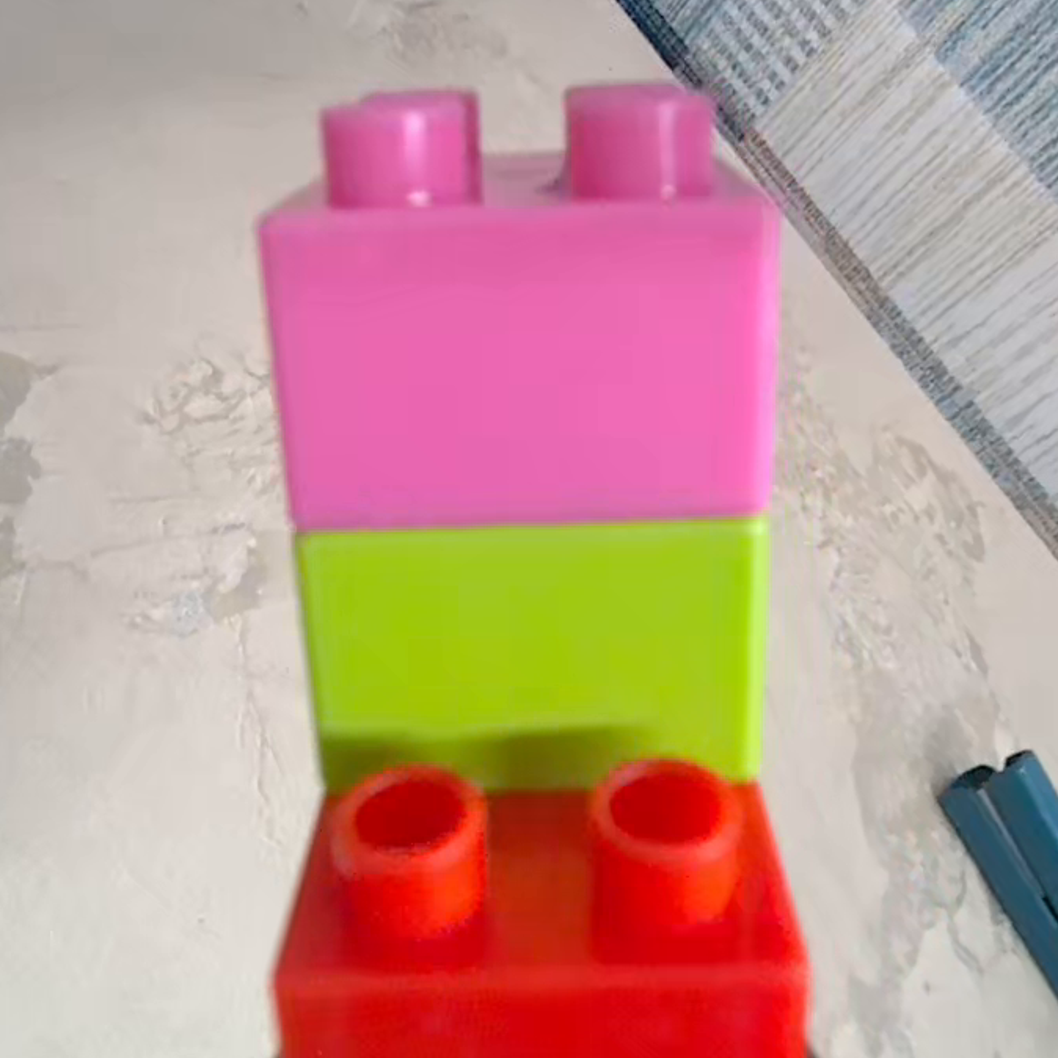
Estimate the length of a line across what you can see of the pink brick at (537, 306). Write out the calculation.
True size ≈ 3.1 cm
Edge pixels: (268, 316), (776, 299)
Apparent size = sqrt((776 - 268)^2 + (316 - 299)^2) = 508 px
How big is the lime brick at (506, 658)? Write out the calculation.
True size ≈ 3.1 cm
Edge pixels: (308, 665), (762, 650)
Apparent size = sqrt((762 - 308)^2 + (665 - 650)^2) = 454 px
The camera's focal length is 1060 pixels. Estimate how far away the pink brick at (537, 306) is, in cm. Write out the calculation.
Depth = focal length * true size / apparent size = 1060 * 3.1 / 508 = 6.5 cm
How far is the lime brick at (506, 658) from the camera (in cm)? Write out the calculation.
Depth = focal length * true size / apparent size = 1060 * 3.1 / 454 = 7.2 cm
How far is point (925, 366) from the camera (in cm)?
66.2
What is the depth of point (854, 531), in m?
0.49
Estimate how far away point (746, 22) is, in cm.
66.2
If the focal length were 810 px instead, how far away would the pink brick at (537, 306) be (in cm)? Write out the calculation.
Depth = focal length * true size / apparent size = 810 * 3.1 / 508 = 4.9 cm
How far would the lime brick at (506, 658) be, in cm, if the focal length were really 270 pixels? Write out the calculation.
Depth = focal length * true size / apparent size = 270 * 3.1 / 454 = 1.8 cm
